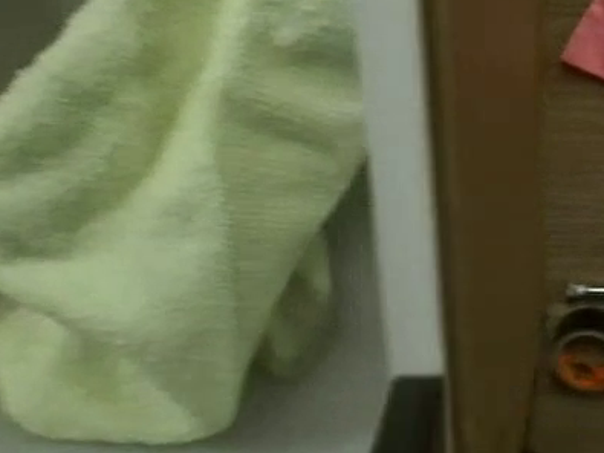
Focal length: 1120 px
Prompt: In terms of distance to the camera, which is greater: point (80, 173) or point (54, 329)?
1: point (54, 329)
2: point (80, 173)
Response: 1

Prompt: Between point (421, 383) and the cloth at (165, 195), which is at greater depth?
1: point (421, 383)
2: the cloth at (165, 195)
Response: 2

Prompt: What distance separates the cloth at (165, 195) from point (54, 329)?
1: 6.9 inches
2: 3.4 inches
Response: 2

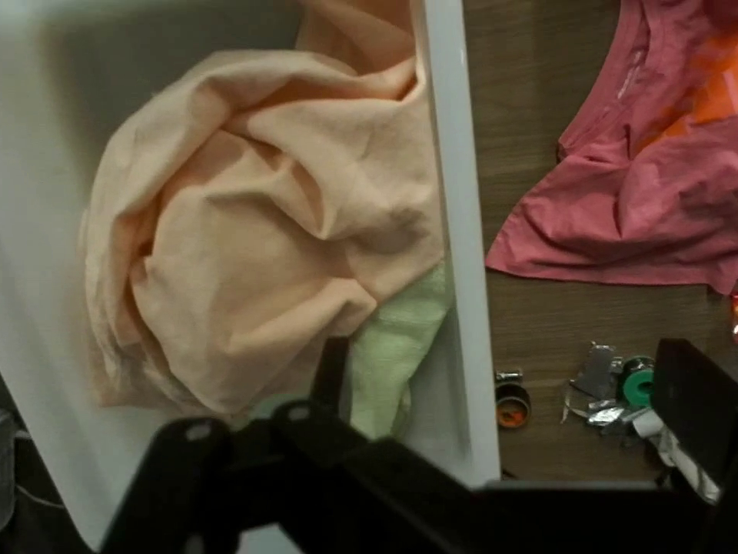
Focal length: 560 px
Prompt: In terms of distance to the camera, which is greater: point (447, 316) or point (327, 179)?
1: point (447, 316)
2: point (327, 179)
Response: 1

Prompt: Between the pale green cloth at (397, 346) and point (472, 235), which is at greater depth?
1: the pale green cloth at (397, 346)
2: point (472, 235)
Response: 1

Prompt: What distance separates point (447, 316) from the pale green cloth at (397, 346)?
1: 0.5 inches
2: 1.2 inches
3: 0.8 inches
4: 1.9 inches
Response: 4

